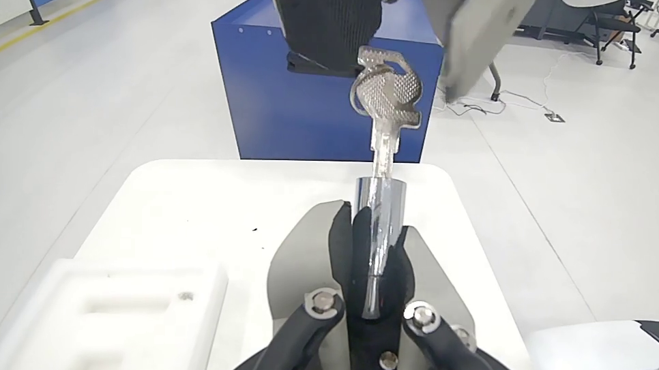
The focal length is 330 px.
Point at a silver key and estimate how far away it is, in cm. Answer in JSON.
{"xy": [385, 93], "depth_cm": 12.1}
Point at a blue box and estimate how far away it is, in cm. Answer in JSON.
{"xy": [285, 114], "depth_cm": 64.5}
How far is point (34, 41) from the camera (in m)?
2.584
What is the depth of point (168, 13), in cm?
323.1
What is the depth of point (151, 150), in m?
1.619
